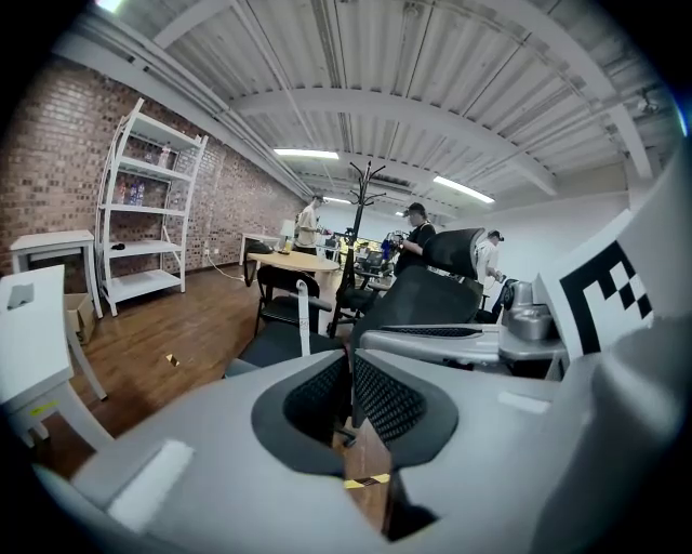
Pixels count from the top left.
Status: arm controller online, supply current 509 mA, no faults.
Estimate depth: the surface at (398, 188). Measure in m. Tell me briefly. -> About 3.82 meters.
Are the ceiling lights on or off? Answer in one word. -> On
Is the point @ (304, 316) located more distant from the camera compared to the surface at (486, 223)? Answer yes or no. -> no
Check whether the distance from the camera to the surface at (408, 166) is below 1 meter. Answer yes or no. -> no
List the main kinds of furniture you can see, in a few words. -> Shelves, tables, chairs, a coat stand.
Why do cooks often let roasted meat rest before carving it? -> Resting lets the juices settle back through the meat, so less runs out when it is cut.
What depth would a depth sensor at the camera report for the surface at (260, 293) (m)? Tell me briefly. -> I'd estimate 2.26 meters.
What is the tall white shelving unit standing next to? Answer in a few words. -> A brick wall.
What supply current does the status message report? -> The reported supply current is 509 mA.
